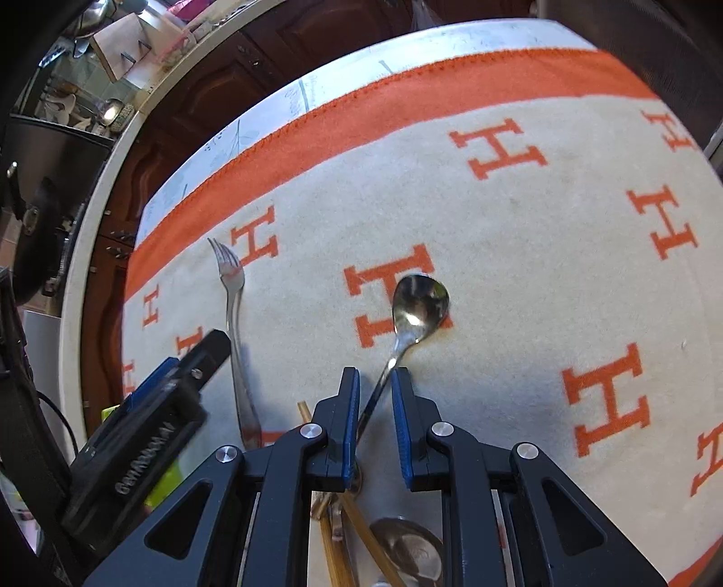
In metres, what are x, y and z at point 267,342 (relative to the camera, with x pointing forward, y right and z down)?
(0.158, -0.064, 0.019)

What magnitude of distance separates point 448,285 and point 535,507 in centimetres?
10.0

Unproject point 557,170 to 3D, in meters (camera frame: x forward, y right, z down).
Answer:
(0.114, 0.101, -0.077)

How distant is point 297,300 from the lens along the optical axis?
0.508 ft

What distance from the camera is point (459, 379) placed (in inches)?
4.58

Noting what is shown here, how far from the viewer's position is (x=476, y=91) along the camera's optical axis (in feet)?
0.459

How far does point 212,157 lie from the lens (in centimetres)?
24.9

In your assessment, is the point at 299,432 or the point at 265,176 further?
the point at 265,176

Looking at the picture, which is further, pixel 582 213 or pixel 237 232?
pixel 237 232

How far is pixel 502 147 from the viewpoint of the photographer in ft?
0.417

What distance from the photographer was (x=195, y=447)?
17.1 cm

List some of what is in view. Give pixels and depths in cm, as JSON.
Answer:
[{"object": "small spoon", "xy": [417, 307], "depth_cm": 12.2}]

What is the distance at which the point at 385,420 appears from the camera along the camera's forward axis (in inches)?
4.91

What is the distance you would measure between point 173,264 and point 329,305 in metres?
0.198

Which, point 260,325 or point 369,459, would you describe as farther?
point 260,325

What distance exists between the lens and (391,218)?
0.469 ft

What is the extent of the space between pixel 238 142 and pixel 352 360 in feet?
0.868

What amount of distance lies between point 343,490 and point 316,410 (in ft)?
0.104
